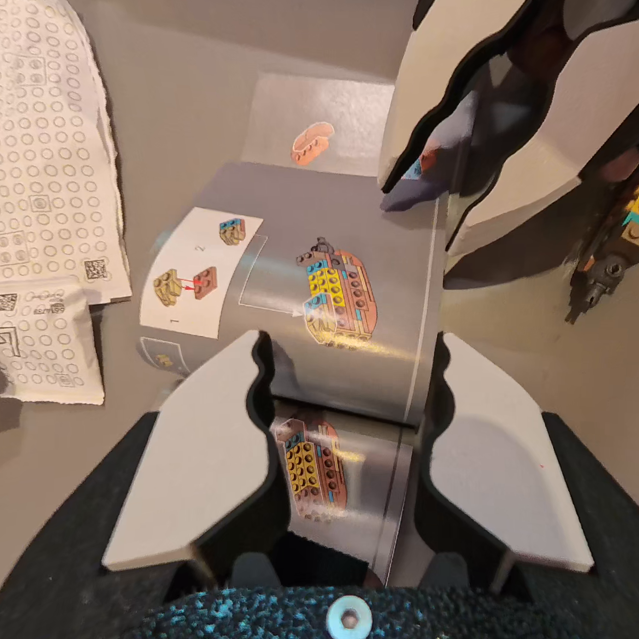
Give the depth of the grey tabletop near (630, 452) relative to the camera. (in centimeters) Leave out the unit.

16.4

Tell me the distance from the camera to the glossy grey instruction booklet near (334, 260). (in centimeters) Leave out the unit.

16.4

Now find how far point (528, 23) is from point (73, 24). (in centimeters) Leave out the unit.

26.0

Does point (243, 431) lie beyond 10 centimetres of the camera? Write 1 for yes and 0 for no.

0

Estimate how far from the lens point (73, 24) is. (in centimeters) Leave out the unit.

26.2

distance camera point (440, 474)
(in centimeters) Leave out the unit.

6.8

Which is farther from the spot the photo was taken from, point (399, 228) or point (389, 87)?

point (389, 87)

